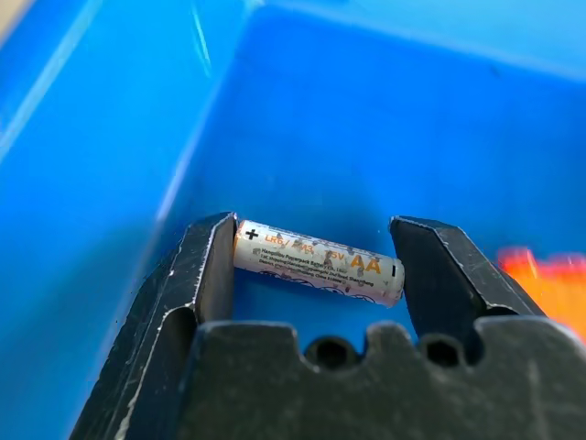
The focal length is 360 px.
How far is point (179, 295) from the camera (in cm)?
6.4
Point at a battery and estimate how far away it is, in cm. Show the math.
Pixel: (271, 251)
Endpoints: (234, 241), (402, 285)
Size in pixels = √((402 − 234)² + (285 − 241)²) = 174 px
True size ≈ 4.8 cm
Depth = focal length × true size ÷ size in pixels = 360 × 4.8 ÷ 174 = 9.9 cm
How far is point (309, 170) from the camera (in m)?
0.125
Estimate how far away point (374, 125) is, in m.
0.132
